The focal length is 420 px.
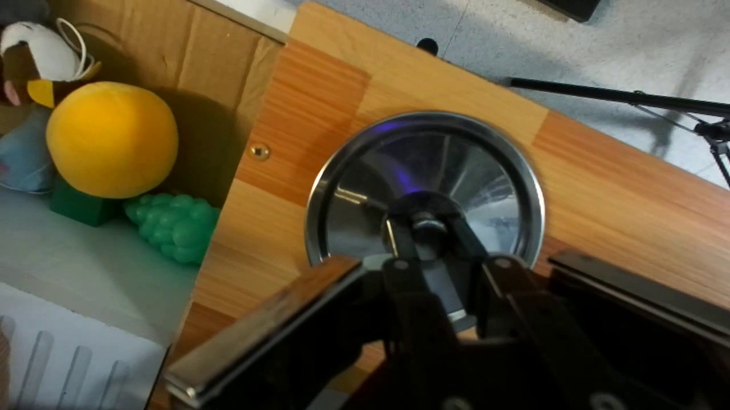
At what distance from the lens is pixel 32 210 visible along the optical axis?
25.3 cm

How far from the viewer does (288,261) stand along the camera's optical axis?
0.190 metres

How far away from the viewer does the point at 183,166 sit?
279mm

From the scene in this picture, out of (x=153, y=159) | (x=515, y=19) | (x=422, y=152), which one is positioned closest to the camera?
(x=422, y=152)

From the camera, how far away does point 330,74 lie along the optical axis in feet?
0.574

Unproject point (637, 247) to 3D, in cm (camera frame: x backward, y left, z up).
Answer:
(-18.9, -12.3, -1.9)

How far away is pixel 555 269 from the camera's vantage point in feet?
0.418

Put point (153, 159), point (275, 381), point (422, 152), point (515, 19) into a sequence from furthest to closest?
point (515, 19) → point (153, 159) → point (422, 152) → point (275, 381)

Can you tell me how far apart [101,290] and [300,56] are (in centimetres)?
15.6

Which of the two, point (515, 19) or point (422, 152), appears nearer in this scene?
point (422, 152)

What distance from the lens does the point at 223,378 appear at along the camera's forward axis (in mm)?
83

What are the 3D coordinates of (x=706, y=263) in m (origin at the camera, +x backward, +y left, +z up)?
(-0.190, -0.155, -0.026)

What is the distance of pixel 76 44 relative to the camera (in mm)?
261

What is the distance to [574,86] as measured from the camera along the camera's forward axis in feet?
2.201

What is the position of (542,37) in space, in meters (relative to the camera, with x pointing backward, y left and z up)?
(-0.739, -0.313, 0.298)

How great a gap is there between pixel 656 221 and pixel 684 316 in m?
0.100

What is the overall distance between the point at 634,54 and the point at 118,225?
32.97 inches

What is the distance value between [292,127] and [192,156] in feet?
0.422

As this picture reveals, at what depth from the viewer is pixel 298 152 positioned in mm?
181

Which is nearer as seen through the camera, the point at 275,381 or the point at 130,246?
the point at 275,381

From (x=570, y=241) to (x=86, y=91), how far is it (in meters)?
0.257

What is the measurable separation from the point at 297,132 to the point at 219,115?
11.4cm

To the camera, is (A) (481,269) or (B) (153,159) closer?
(A) (481,269)
